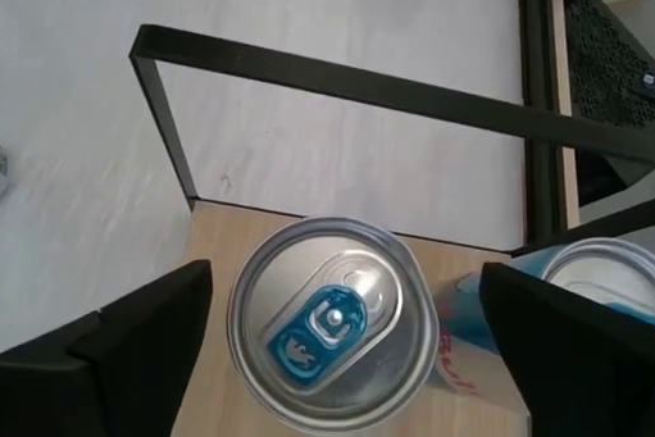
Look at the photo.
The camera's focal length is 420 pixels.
To face the can at <335, 328> head-on, the arm should shift in its camera frame down.
The straight-line distance between the gripper tips and the silver-and-blue canned beverage at <605, 269> is 75 mm.
Looking through the camera, the can at <335, 328> is about 126 mm away.
